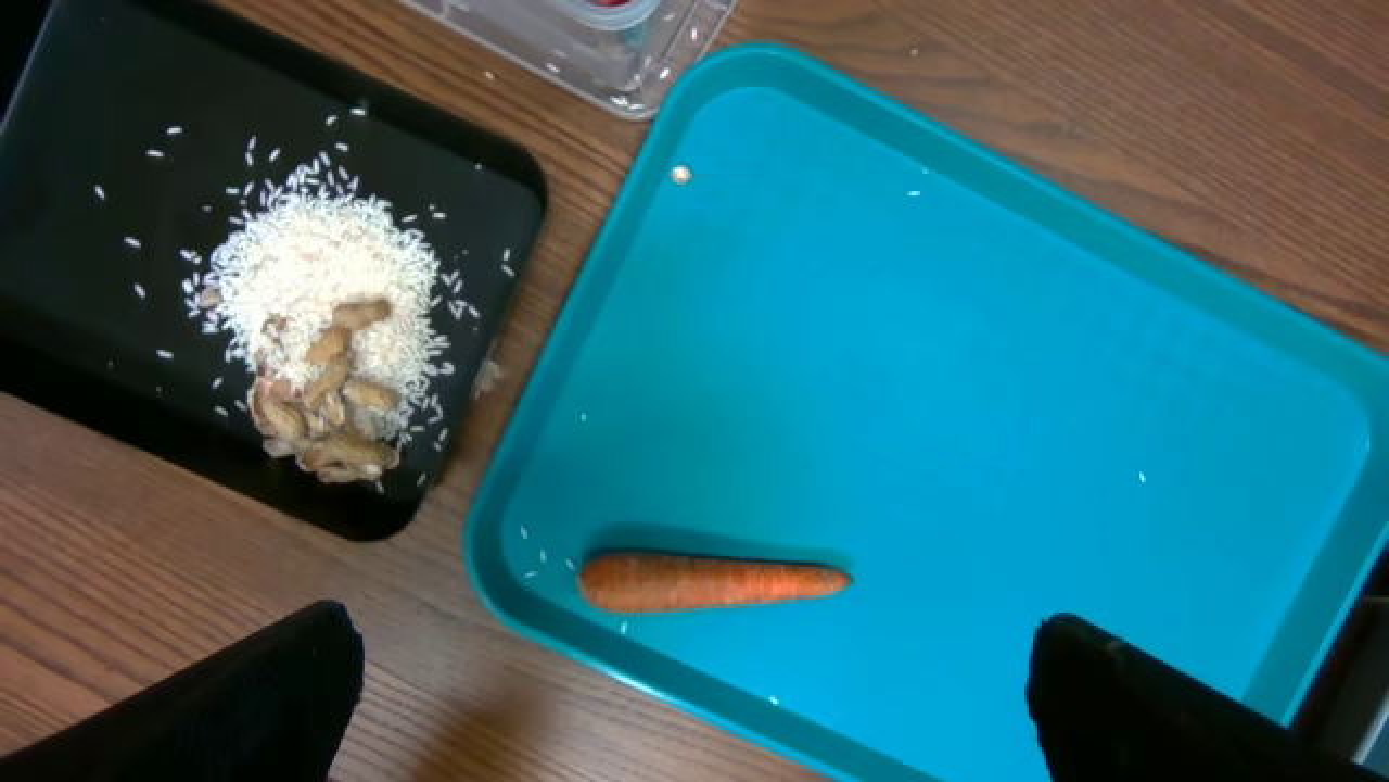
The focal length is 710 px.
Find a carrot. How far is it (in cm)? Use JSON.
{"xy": [634, 583], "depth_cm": 32.6}
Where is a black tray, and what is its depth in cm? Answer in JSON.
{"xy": [146, 66], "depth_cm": 32.6}
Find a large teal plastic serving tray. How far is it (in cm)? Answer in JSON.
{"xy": [895, 376], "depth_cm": 34.7}
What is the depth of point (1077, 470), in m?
0.353
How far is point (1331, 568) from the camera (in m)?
0.355
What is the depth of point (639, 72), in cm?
33.2
